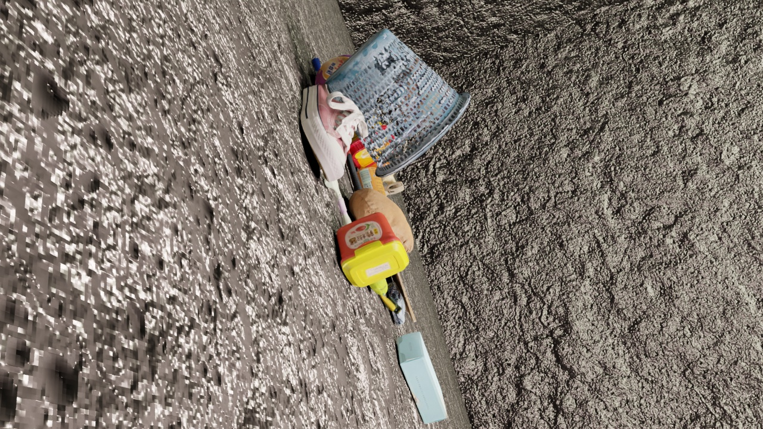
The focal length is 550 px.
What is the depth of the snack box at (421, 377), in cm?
106.6
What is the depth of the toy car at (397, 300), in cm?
115.0
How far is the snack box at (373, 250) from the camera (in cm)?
79.2
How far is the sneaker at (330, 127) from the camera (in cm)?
85.9
